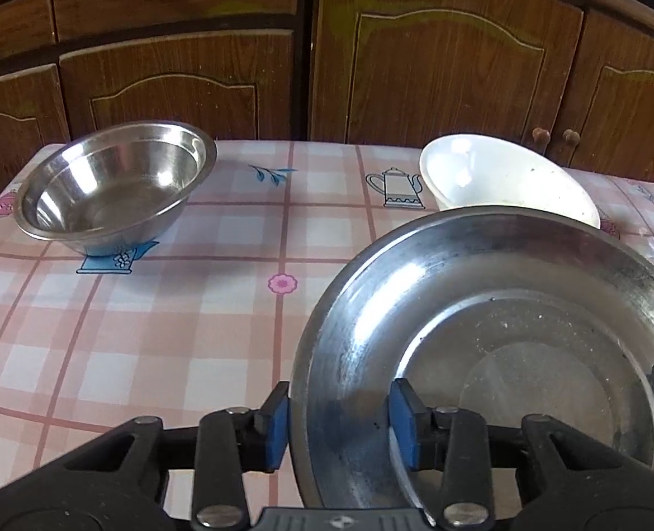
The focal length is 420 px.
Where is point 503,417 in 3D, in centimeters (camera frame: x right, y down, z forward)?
(7.5, 6.4, 15.8)

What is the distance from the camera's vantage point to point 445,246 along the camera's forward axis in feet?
0.650

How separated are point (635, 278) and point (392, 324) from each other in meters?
0.134

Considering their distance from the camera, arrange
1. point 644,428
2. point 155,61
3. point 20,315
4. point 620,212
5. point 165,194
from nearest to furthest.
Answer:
point 644,428
point 20,315
point 165,194
point 620,212
point 155,61

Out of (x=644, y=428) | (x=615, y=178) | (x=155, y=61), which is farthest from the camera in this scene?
(x=155, y=61)

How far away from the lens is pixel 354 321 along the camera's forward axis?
17.4cm

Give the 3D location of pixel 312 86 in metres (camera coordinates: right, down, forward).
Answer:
(-0.022, -0.251, 0.548)

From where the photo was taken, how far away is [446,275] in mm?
198

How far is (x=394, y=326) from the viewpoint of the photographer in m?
0.184

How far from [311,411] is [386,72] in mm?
507

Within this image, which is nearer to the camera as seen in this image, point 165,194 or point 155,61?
point 165,194

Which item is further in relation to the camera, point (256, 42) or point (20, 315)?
point (256, 42)

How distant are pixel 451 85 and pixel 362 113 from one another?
0.134 m

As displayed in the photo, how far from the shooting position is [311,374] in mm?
145

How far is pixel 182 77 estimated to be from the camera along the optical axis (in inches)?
21.02

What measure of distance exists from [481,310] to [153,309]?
197mm

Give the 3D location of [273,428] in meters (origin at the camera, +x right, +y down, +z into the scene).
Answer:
(-0.015, 0.044, 0.106)

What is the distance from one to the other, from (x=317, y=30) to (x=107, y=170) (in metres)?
0.336

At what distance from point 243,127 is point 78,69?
0.285 m

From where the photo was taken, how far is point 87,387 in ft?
0.680

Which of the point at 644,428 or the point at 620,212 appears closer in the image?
the point at 644,428

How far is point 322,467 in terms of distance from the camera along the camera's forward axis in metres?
0.128

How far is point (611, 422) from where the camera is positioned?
15.1cm
